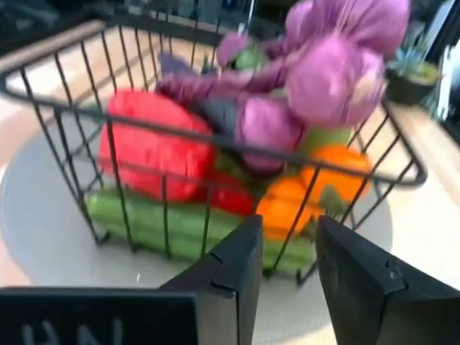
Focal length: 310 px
Compute the distance between the fingertips and the red pepper located at x=156, y=153. Use a full sentence.
Answer:
The straight-line distance between the gripper tips and the red pepper located at x=156, y=153 is 12.7 cm.
Does the cucumber located at x=183, y=227 lie left or right of the jaws? Use a full sentence.
Answer:
From the hand's current position, the cucumber located at x=183, y=227 is to the left.
If the hand keeps moving straight where it points, how far until the fingertips are level with the cucumber located at x=183, y=227? Use a full sentence.
Answer:
Along the gripper's pointing direction, the cucumber located at x=183, y=227 lies ahead of the fingertips by 9.5 cm.
